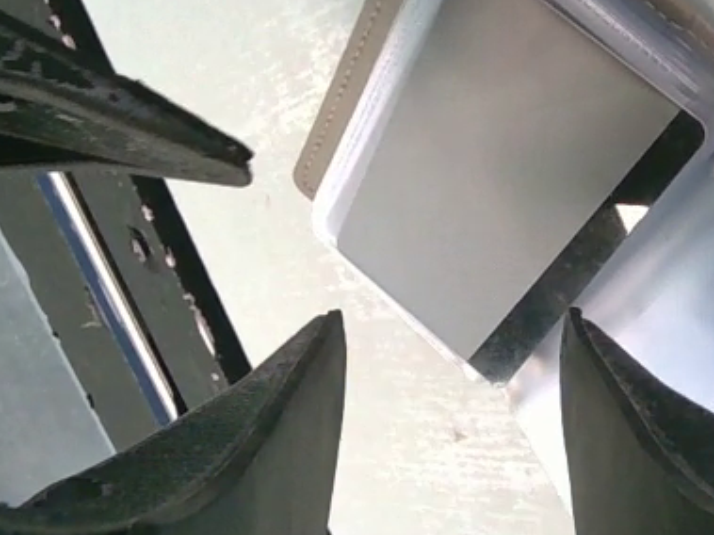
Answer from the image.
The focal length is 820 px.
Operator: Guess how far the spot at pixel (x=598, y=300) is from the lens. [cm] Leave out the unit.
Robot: 16.1
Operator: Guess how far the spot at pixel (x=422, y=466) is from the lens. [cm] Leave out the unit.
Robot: 24.8
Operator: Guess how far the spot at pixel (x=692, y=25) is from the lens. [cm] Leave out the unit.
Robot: 13.6
